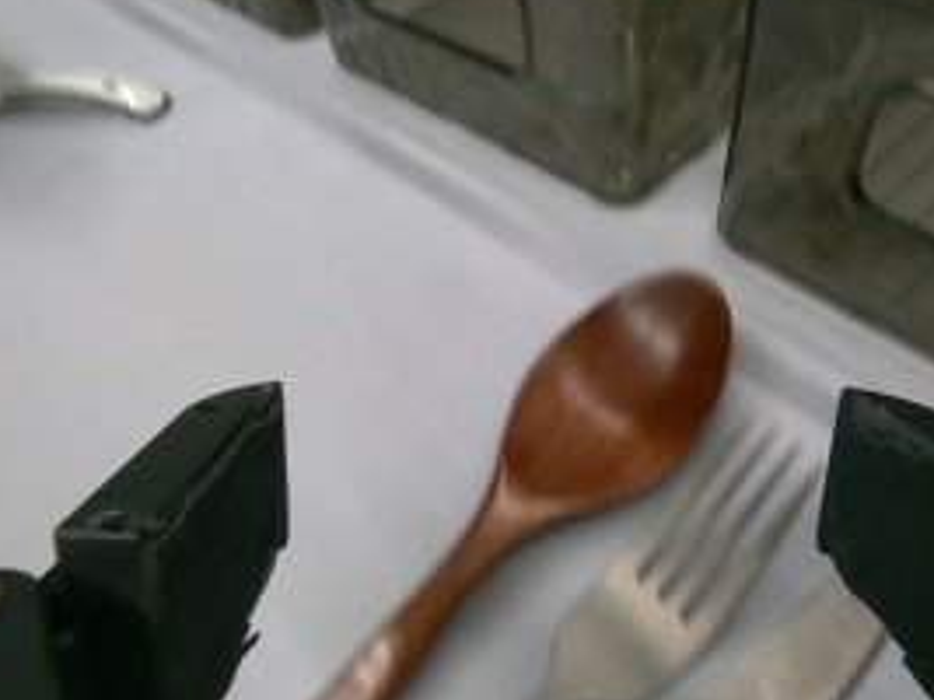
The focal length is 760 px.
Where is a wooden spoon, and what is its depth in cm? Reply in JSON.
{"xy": [620, 390], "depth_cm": 16.5}
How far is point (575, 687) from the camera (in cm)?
14.2
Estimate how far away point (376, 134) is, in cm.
26.4
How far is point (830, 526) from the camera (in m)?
0.092
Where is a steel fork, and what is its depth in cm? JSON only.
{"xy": [662, 603], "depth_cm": 14.9}
